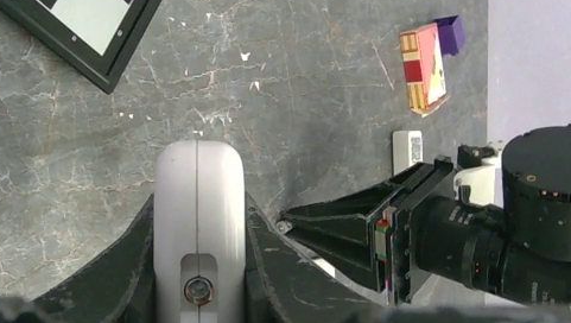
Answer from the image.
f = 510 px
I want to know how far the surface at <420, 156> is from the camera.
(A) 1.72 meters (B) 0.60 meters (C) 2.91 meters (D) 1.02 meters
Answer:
B
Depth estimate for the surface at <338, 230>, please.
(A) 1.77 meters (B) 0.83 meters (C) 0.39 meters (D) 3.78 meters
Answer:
C
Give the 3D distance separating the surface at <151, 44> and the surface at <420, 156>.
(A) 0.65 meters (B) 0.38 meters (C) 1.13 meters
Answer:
B
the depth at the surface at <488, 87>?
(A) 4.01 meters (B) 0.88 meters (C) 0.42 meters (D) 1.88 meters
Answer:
B
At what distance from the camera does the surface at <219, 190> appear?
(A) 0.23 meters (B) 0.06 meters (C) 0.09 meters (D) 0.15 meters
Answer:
C
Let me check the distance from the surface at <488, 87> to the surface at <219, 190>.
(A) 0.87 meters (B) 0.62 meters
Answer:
A
